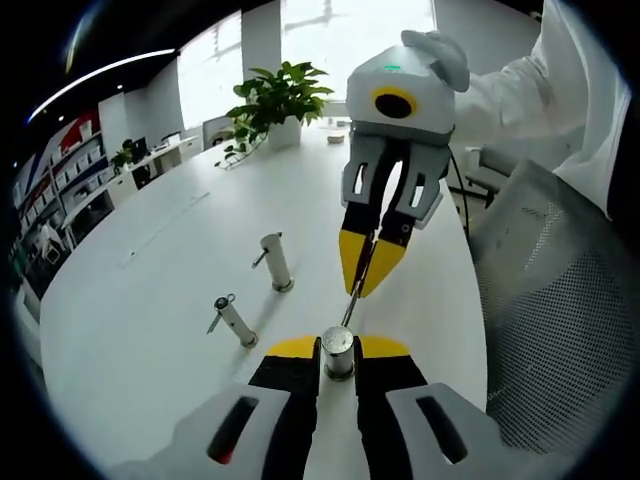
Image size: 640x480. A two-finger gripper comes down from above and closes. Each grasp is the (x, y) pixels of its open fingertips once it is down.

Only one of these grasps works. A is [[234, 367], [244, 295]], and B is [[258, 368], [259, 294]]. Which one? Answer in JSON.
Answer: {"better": "A", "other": "slips"}

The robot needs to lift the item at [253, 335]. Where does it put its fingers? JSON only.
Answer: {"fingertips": [[222, 322], [250, 327]]}

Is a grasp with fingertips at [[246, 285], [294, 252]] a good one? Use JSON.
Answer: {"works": true}

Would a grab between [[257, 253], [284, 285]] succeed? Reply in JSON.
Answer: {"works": true}

